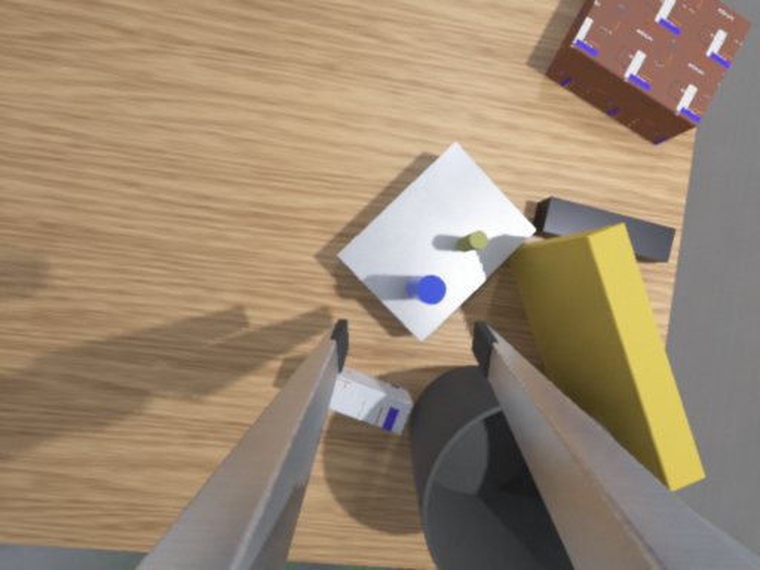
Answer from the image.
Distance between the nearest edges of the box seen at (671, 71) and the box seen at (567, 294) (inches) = 6.2
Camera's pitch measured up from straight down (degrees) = 4
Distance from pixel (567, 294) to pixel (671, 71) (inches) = 9.3
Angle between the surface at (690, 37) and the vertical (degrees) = 90
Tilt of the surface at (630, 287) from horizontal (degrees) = 0
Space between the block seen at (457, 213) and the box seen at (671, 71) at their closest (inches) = 5.2
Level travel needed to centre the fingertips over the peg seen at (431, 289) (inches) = 1.3
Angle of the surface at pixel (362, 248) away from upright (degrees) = 90
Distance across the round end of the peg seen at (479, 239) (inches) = 0.6
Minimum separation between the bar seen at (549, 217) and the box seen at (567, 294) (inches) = 0.4
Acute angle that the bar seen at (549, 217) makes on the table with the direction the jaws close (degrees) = 12
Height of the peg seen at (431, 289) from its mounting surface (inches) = 2.0
